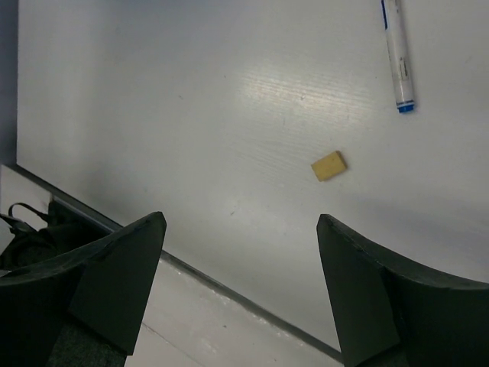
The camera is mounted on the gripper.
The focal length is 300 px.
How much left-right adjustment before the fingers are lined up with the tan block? Approximately 0.092m right.
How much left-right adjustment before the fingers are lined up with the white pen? Approximately 0.135m right.
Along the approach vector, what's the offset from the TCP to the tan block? Roughly 0.141m ahead of the tips.
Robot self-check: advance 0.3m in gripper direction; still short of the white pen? Nope
